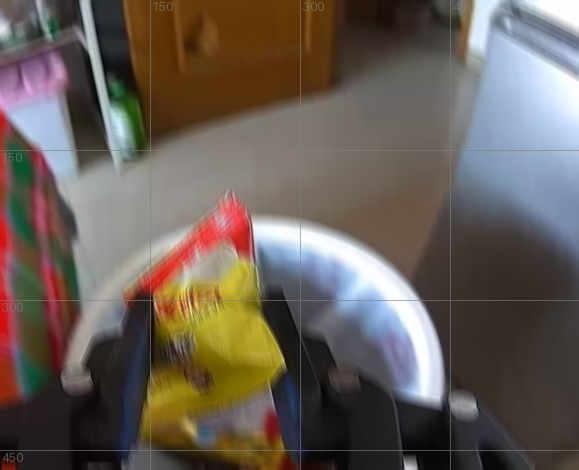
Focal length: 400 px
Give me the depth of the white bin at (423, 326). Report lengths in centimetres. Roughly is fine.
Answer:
26 centimetres
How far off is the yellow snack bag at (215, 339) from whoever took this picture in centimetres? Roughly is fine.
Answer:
10 centimetres
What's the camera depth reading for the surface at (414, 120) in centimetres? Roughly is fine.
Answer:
152 centimetres
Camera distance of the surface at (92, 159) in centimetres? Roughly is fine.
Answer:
117 centimetres
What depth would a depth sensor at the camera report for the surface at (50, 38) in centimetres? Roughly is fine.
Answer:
97 centimetres
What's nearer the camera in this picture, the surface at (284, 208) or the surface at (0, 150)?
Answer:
the surface at (0, 150)
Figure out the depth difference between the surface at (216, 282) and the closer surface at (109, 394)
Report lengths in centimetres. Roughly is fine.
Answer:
4 centimetres
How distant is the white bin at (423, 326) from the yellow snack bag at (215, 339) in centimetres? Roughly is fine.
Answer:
20 centimetres
